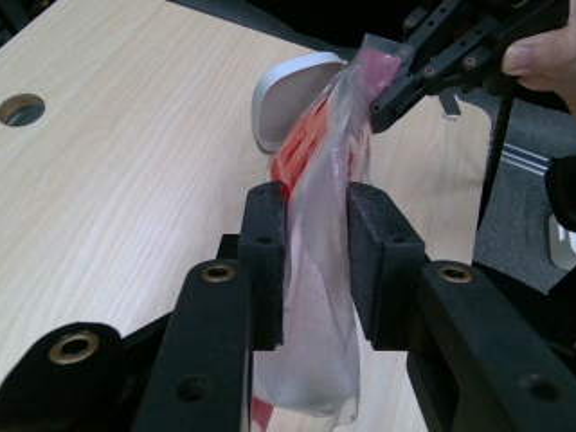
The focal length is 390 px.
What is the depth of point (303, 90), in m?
0.276
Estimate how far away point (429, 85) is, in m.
0.247
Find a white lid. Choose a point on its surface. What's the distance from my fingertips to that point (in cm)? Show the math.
Where the fingertips would meet: at (322, 222), depth ≈ 11.2 cm
White lid: at (292, 85), depth ≈ 26.3 cm
Ahead = object depth - fingertip depth = 26.3 - 11.2 = 15.1 cm
Right of the fingertips ≈ -0.7 cm
Down from the fingertips ≈ -9.0 cm
Total distance = √(ahead² + right² + down²) = √(15.1² + (-0.7)² + (-9.0)²) = 17.6 cm
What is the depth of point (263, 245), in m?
0.083
